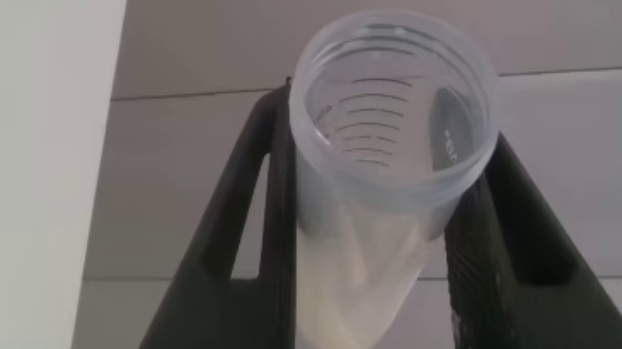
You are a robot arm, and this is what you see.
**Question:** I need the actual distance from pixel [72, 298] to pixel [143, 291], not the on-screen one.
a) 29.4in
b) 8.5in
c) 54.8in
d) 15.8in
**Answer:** a)

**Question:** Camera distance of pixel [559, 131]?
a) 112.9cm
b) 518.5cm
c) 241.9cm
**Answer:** a)

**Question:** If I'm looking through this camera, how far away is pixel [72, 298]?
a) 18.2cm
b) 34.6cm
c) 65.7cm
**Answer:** b)

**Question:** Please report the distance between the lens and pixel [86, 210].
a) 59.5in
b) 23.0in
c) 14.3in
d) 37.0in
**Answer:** c)

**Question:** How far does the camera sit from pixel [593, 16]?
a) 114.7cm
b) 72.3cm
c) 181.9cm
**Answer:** a)

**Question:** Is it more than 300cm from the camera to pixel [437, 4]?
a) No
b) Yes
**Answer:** a)

